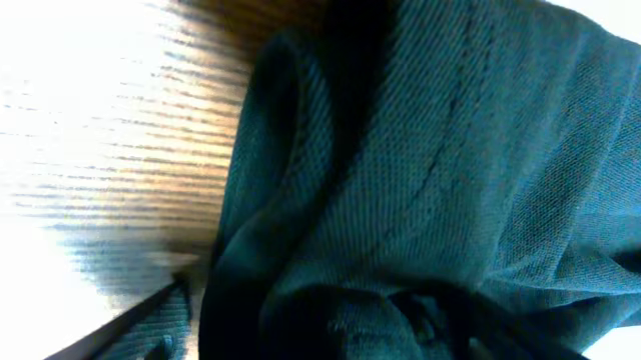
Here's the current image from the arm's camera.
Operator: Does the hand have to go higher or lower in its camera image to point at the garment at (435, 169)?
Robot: up
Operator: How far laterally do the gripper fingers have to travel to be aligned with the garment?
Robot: 0.9 inches to the right
